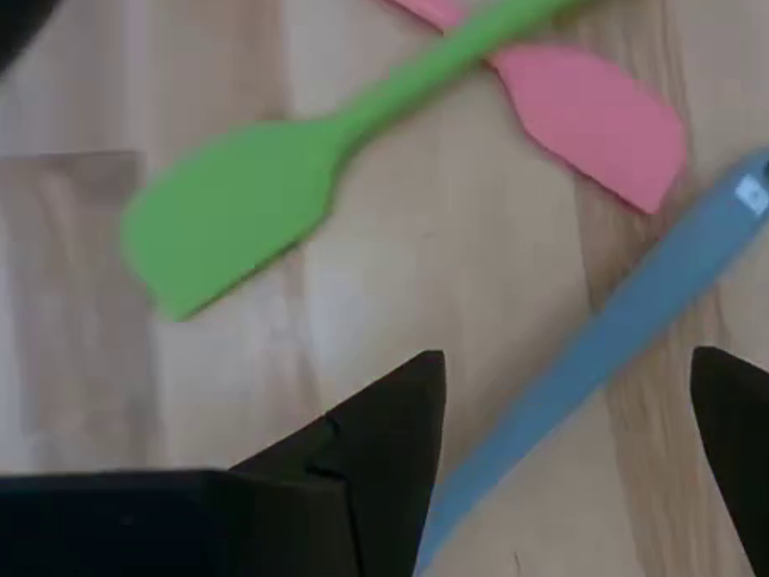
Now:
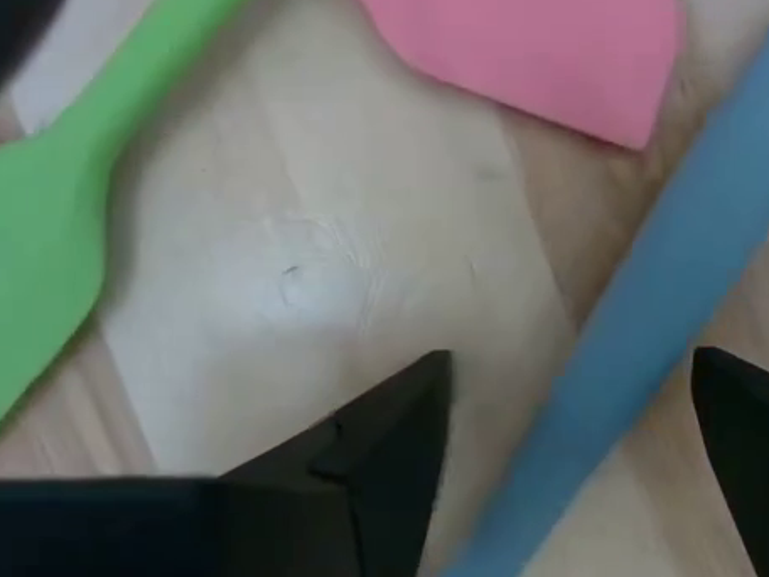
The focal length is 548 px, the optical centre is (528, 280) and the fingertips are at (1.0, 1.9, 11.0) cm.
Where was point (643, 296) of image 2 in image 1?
[637, 297]
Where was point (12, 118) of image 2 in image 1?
[292, 107]
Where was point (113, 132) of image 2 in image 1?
[352, 133]
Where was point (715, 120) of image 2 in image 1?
[697, 208]
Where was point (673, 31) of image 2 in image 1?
[682, 147]
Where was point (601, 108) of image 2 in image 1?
[632, 185]
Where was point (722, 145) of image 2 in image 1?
[698, 220]
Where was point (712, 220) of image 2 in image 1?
[685, 261]
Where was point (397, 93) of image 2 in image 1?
[517, 148]
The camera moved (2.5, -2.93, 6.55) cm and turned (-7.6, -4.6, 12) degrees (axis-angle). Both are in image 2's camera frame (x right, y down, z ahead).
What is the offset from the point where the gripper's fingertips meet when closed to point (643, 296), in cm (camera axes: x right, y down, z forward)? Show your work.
Same point in image 1: (637, 297)
Lens distortion: small
Corrected for the turn = (637, 297) rotated by (7.6, 4.6, -12) degrees = (678, 196)
Shift in y = 196 - 296 = -100 px
Pixels from centre = 196 - 280 = -84 px
Depth = (focal length * move down - pixels from centre * move ahead) / shift = (548 * (-2.93) - (-84) * 6.55) / (-100) = (-1605.64 - (-550.2)) / (-100) = -1055.44 / (-100) = 10.6 cm
Right of the camera = (x - centre x) * depth / focal length = (643 - 528) * 10.6 / 548 = 2.2 cm
Down from the camera = (y - centre y) * depth / focal length = (296 - 280) * 10.6 / 548 = 0.3 cm
From the fingertips = (right, down, depth) - fingertips = (2.2, 0.3, 10.6) - (1.0, 1.9, 11.0) = (1.2, -1.6, -0.4) cm
Between the fingers? maybe
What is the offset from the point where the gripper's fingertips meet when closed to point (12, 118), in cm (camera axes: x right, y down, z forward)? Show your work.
Same point in image 1: (292, 107)
Lens distortion: small
Corrected for the turn = (292, 107) rotated by (7.6, 4.6, -12) degrees = (295, 81)
Shift in x = 295 - 12 = 283 px
Pixels from centre = 295 - 528 = -233 px
Depth = (focal length * move right - pixels from centre * move ahead) / shift = (548 * 2.5 - (-233) * 6.55) / 283 = (1370 - (-1526.15)) / 283 = 2896.15 / 283 = 10.2 cm
Right of the camera = (x - centre x) * depth / focal length = (12 - 528) * 10.2 / 548 = -9.6 cm
Down from the camera = (y - centre y) * depth / focal length = (118 - 280) * 10.2 / 548 = -3.0 cm
From the fingertips = (right, down, depth) - fingertips = (-9.6, -3.0, 10.2) - (1.0, 1.9, 11.0) = (-10.6, -4.9, -0.8) cm
Between the fingers? no
